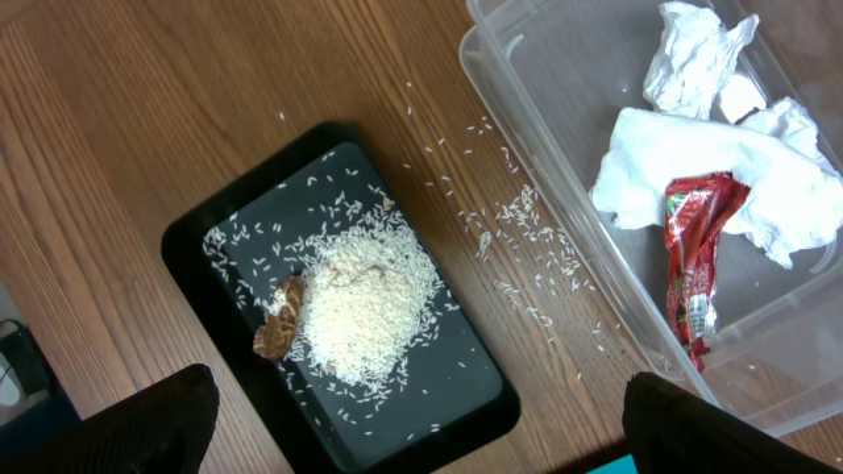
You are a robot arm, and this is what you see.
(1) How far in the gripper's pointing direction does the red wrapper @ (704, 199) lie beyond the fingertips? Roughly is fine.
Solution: about 21 cm
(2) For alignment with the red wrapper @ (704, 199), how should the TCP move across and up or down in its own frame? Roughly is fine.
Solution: right 20 cm and down 3 cm
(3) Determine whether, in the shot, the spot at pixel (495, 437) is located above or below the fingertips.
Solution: below
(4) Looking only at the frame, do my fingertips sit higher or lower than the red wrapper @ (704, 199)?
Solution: lower
